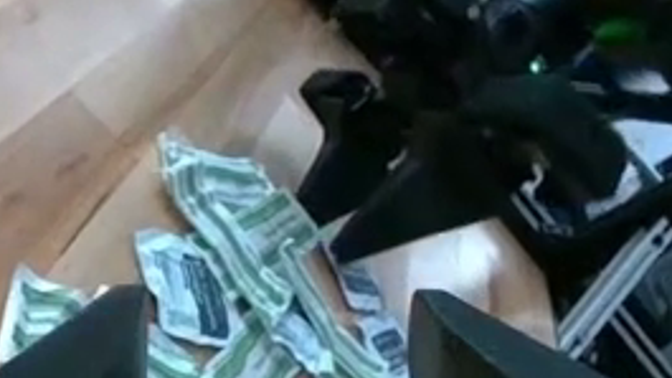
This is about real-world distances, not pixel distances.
Please determine how far apart the spot at pixel 450,95 and the spot at pixel 432,13 are. Tell me briefly.

Around 1.6in.

Please determine how far apart the spot at pixel 351,57 and the spot at pixel 513,265 are. Tell me briefly.

Around 9.0in.

Please determine how far apart the spot at pixel 77,295 and the spot at pixel 209,244 are. Tell me briefly.

Around 3.7in.

depth check: the spot at pixel 77,295 vs the spot at pixel 574,341, which is farther
Tell me briefly.

The spot at pixel 574,341.

From the camera, how far is the spot at pixel 432,13? Tell me briefly.

15.3in.

What's the depth of the spot at pixel 351,57 in this frame? Tell me briefly.

Close to 27.7in.

Depth to the spot at pixel 209,244, please. Tell me briefly.

I'd estimate 13.9in.

From the camera, how far is the spot at pixel 513,265? Tell me briefly.

Somewhere near 29.4in.

